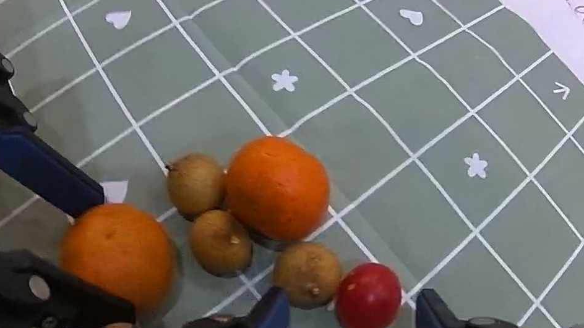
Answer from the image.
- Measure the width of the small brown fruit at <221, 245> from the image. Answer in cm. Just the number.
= 3
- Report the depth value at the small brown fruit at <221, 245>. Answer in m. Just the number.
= 0.17
